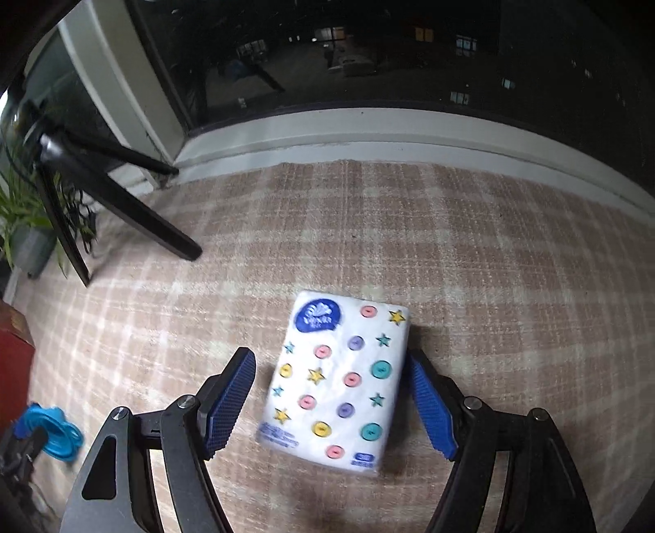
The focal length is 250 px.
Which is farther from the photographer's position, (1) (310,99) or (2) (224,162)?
(2) (224,162)

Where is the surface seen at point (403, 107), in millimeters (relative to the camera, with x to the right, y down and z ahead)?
(69, -165, 185)

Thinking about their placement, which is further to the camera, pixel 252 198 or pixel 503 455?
pixel 252 198

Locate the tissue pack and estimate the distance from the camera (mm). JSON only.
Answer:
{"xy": [336, 381], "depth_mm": 95}

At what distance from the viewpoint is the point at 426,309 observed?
12.8 cm

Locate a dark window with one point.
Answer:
[369,53]

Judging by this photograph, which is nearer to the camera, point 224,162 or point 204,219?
point 204,219

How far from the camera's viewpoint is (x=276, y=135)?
8.00 inches

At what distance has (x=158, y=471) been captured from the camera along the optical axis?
0.323 feet

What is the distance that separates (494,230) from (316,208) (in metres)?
0.125

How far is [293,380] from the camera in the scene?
0.099 metres

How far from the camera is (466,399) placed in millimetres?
73

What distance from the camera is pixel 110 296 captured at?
165 millimetres

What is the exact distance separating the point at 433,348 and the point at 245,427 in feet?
0.344

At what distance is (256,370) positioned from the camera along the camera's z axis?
0.410ft

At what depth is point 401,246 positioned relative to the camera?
147 mm

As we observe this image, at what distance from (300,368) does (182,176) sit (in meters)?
0.243

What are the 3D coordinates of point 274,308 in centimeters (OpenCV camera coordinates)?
(-3.0, 1.3, 13.9)

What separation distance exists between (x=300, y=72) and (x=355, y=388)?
0.243 metres
